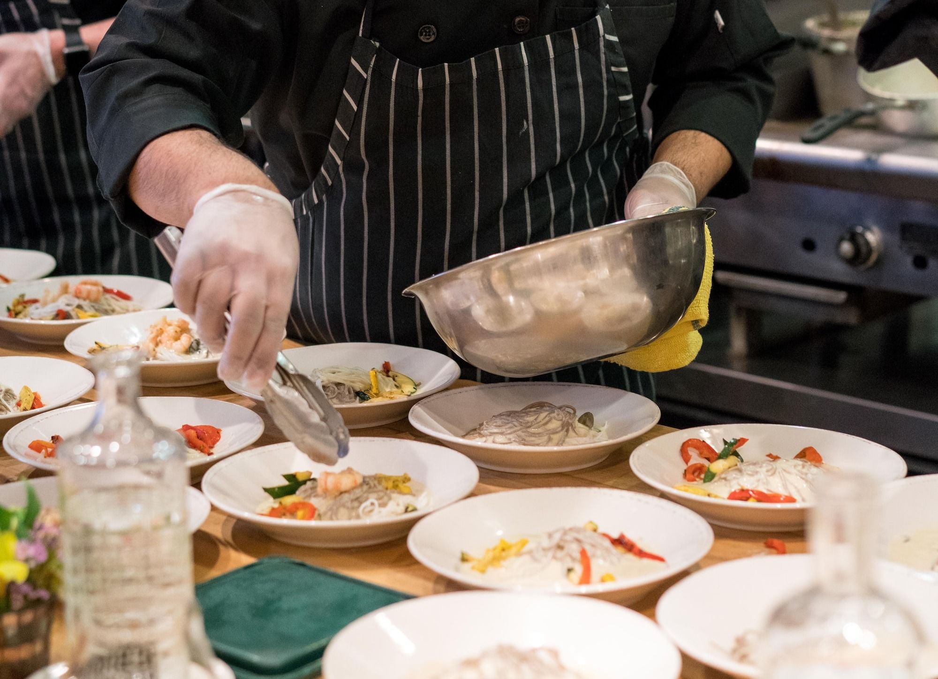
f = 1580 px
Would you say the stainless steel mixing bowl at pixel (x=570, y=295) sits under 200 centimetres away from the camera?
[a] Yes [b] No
a
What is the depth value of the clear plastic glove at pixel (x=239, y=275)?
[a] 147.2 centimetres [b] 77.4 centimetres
a
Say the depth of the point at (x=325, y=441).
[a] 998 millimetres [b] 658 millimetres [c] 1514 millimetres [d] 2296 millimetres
c
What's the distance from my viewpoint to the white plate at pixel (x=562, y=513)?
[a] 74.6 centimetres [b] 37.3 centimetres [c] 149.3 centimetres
c
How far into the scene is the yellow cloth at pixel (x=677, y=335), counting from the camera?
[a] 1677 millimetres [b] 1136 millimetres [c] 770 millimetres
a
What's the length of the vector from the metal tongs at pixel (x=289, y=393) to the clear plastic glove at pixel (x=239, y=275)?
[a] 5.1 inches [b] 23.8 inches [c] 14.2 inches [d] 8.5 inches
a
